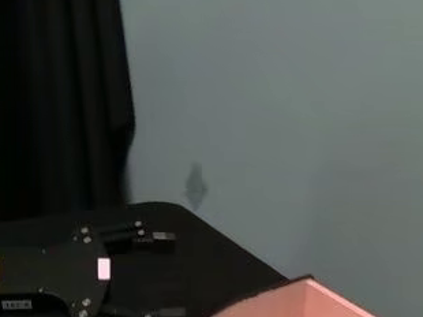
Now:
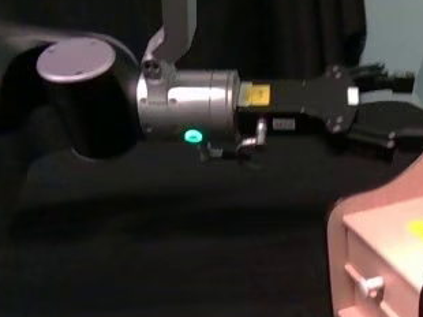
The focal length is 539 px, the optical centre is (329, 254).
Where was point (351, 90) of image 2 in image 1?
[101, 262]
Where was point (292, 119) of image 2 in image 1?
[27, 300]
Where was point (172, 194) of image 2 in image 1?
out of view
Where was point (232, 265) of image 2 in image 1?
out of view
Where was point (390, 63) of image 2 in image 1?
[162, 162]
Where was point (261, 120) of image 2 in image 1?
out of view
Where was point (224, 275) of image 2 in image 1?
out of view
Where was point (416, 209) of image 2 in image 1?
out of view
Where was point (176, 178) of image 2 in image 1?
out of view
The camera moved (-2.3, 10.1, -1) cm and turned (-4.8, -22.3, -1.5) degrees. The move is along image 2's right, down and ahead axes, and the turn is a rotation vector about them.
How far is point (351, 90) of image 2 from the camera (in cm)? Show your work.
Same point in image 1: (101, 262)
Lens distortion: small
With the camera's turn undone = (101, 262) rotated by (4.8, 22.3, 1.5) degrees = (323, 215)
Parallax in y = 215 - 90 = 125 px
Pixels from centre = 215 - 254 = -39 px
Depth = (focal length × move down - pixels from centre × move ahead) / parallax = (539 × 10.1 - (-39) × (-1)) / 125 = (5443.9 - 39) / 125 = 5404.9 / 125 = 43.2 cm
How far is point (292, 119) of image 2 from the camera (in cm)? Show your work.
Same point in image 1: (27, 300)
Lens distortion: small
With the camera's turn undone = (27, 300) rotated by (4.8, 22.3, 1.5) degrees = (263, 247)
Parallax in y = 247 - 119 = 128 px
Pixels from centre = 247 - 254 = -7 px
Depth = (focal length × move down - pixels from centre × move ahead) / parallax = (539 × 10.1 - (-7) × (-1)) / 128 = (5443.9 - 7) / 128 = 5436.9 / 128 = 42.5 cm
